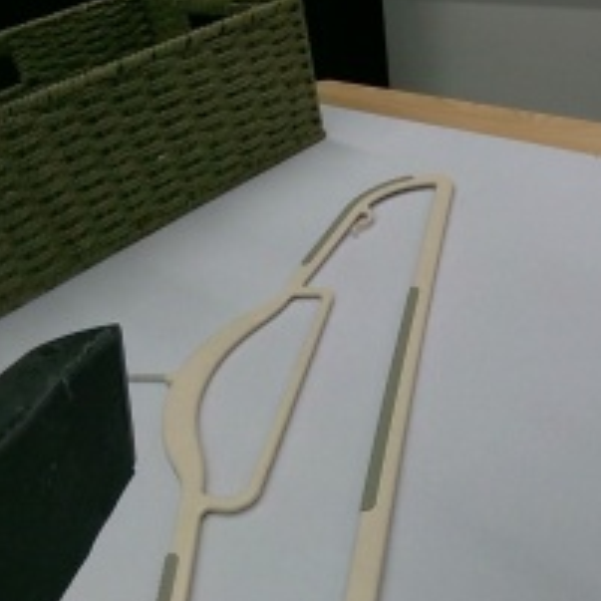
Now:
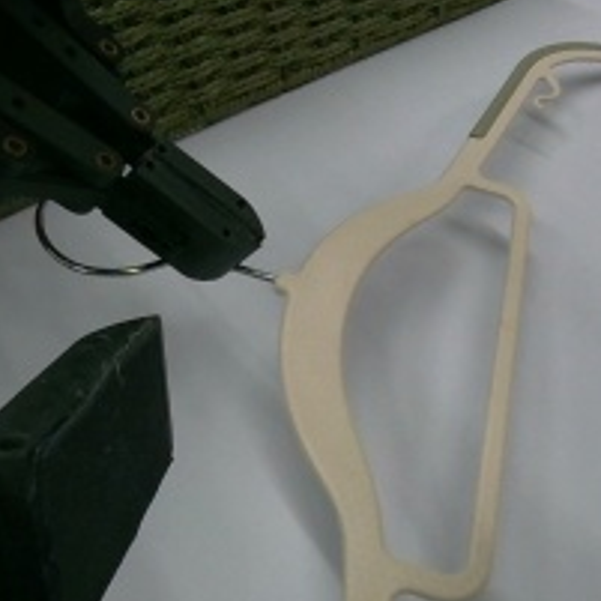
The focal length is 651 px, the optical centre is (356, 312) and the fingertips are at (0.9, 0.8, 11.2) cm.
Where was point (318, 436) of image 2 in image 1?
[175, 446]
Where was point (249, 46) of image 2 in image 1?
[110, 209]
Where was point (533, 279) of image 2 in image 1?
[326, 331]
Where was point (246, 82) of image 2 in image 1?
[111, 234]
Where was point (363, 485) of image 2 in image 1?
[197, 463]
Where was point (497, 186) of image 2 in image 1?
[314, 291]
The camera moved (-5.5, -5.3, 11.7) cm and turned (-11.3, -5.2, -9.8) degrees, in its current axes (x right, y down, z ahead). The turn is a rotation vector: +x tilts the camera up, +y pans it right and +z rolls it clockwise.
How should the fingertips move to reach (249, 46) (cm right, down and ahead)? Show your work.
Same point in image 1: (110, 209)
Lens distortion: small
With the camera's turn undone = (110, 209) rotated by (11.3, 5.2, 9.8) degrees = (196, 39)
Disparity in x = 196 − 249 = -53 px
Pixels from centre = 196 − 356 = -160 px
Depth = (focal length × move right − pixels from centre × move ahead) / disparity = (651 × (-5.5) − (-160) × 11.7) / (-53) = (-3580.5 − (-1872)) / (-53) = -1708.5 / (-53) = 32.2 cm
Right of the camera = (x − centre x) × depth / focal length = (249 − 356) × 32.2 / 651 = -5.3 cm
Down from the camera = (y − centre y) × depth / focal length = (46 − 312) × 32.2 / 651 = -13.2 cm
Offset = (right, down, depth) − fingertips = (-5.3, -13.2, 32.2) − (0.9, 0.8, 11.2) = (-6.2, -14.0, 21.0) cm
Between the fingers? no
